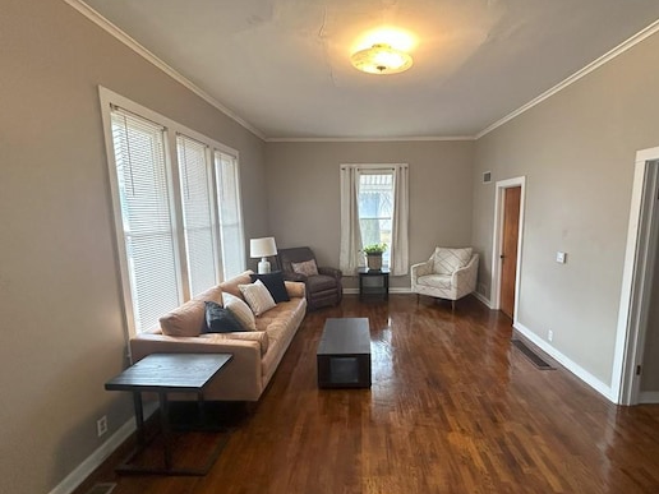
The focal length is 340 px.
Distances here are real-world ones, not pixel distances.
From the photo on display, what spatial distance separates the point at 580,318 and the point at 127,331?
3885 mm

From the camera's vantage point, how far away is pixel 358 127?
5.24 metres

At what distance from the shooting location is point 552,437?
7.30 feet

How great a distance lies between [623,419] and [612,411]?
102 millimetres

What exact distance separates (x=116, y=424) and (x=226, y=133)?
343 cm

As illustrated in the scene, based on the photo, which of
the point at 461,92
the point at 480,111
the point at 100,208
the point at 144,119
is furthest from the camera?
the point at 480,111

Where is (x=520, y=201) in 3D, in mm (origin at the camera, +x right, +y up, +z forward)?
(2561, 607, 4346)

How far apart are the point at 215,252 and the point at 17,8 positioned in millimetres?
2714

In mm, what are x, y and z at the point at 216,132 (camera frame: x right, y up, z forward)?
(-1327, 1362, 4247)

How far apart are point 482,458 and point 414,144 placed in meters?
5.16

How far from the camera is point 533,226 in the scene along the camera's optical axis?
391 cm

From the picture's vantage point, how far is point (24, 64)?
1.89 metres

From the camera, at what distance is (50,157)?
2.02m

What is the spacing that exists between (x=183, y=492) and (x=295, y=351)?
203 centimetres

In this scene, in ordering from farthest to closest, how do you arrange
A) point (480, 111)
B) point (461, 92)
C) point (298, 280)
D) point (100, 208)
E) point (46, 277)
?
point (298, 280), point (480, 111), point (461, 92), point (100, 208), point (46, 277)

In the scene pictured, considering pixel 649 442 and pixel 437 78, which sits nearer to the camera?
pixel 649 442

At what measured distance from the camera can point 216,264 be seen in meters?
4.29

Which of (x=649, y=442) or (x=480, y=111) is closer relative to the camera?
(x=649, y=442)

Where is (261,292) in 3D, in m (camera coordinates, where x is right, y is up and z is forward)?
(-0.80, -0.56, 4.12)

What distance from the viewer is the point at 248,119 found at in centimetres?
498

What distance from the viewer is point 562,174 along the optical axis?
3312 mm

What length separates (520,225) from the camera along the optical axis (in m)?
4.20

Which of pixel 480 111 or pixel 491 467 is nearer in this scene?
pixel 491 467
